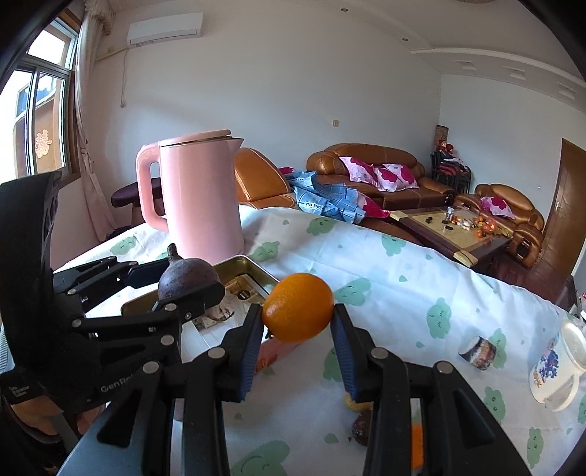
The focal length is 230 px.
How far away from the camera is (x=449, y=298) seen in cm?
28.3

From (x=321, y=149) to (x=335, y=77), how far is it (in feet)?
3.432

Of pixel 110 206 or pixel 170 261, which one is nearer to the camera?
pixel 170 261

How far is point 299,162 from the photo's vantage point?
8.458 feet

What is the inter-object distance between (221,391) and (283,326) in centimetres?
4.7

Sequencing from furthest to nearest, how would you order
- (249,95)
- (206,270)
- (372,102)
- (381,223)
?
1. (372,102)
2. (249,95)
3. (381,223)
4. (206,270)

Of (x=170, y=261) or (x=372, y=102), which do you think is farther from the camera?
(x=372, y=102)

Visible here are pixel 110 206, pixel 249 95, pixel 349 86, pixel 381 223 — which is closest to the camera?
pixel 381 223

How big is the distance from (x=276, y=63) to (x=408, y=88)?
7.510ft

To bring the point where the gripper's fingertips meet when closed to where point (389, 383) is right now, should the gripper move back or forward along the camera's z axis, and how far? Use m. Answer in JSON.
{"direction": "back", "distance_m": 0.069}

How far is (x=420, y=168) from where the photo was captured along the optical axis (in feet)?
10.036

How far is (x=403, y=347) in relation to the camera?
24.5 cm

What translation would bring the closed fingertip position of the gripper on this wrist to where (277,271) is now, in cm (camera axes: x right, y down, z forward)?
(-3.1, -0.4, 24.5)

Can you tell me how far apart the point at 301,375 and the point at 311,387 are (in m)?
0.019

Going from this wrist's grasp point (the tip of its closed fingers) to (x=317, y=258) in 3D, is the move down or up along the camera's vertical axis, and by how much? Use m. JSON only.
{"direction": "up", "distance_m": 0.026}

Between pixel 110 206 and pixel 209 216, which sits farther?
pixel 110 206

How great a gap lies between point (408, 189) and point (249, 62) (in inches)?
95.54

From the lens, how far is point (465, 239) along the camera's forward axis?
1.250 meters

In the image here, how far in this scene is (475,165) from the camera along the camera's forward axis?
9.149 feet

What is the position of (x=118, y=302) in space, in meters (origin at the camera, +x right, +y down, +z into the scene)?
(-0.289, 0.082, 0.275)

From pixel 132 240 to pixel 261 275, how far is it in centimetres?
32.7

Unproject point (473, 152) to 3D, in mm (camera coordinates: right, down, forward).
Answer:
(3142, -1761, 2750)

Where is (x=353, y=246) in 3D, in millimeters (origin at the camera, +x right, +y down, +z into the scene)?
(97, -10, 370)

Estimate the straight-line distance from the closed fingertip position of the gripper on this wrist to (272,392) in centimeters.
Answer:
12.9

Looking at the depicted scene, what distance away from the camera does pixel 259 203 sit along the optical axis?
1186 millimetres

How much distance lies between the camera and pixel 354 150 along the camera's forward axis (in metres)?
2.545

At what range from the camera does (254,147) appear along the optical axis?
227.9cm
